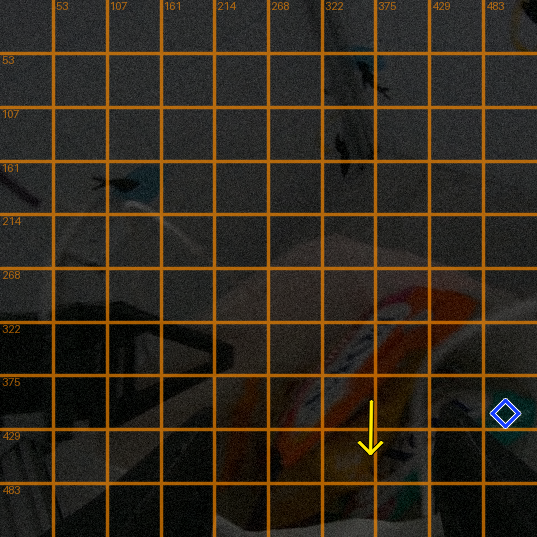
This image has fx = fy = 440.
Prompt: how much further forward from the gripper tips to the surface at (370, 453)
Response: 9.2 cm.

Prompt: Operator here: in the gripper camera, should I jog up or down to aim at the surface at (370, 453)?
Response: Down.

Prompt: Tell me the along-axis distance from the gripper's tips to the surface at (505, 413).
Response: 10.5 cm.

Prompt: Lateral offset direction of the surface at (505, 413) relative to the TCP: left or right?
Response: Right.

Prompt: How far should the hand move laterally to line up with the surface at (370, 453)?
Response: 2.4 cm to the right.

